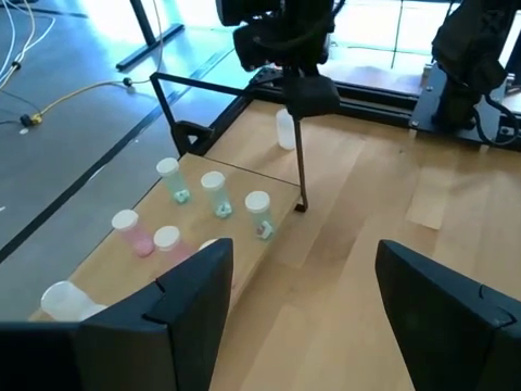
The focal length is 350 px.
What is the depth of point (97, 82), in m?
2.60
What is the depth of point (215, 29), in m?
3.12
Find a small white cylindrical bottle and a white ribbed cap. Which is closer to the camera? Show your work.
Small white cylindrical bottle: pixel (167, 166), depth ~ 42.9 cm
White ribbed cap: pixel (124, 221), depth ~ 37.9 cm
Depths: 37.9 < 42.9
Closer to the camera: white ribbed cap
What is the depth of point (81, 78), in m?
2.65
